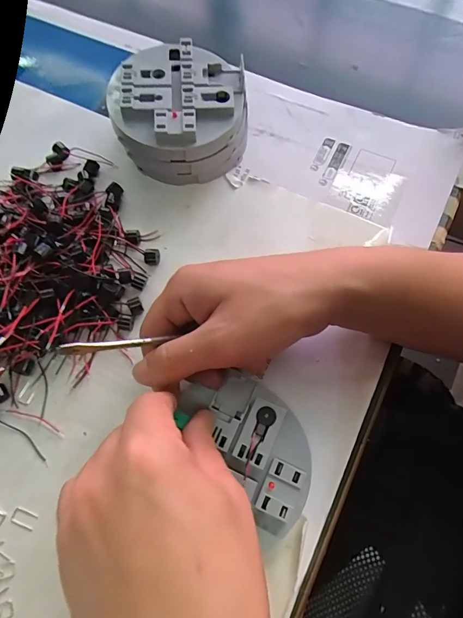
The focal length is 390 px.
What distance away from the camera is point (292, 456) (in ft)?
0.78

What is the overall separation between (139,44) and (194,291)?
0.31 metres

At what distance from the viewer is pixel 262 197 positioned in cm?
32.4

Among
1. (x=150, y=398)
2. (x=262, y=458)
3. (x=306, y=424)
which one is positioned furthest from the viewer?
(x=306, y=424)

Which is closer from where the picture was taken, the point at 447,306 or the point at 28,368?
the point at 447,306

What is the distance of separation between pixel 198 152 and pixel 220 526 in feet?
0.81

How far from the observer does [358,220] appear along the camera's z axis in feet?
1.02

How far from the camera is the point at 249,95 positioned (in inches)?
13.98

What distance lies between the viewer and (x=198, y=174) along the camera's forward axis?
0.32 metres

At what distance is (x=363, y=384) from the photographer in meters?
0.27

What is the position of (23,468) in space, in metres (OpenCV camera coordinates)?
(-0.136, 0.104, 0.257)

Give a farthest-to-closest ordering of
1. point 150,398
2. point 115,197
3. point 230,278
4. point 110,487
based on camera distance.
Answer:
point 115,197, point 230,278, point 150,398, point 110,487

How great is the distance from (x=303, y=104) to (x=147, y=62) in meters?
0.14

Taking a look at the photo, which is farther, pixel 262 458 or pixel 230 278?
pixel 262 458

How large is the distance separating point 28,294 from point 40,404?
3.03 inches

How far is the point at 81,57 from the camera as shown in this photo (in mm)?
411

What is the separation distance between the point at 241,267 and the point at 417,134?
22.5 cm

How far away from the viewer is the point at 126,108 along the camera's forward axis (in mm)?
287

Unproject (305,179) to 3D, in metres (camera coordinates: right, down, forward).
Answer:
(0.062, -0.108, 0.329)

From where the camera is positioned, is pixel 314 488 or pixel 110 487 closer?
pixel 110 487

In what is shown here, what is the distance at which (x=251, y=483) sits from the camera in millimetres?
234

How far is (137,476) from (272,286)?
112 millimetres

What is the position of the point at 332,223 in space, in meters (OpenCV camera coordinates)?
(0.080, -0.068, 0.313)
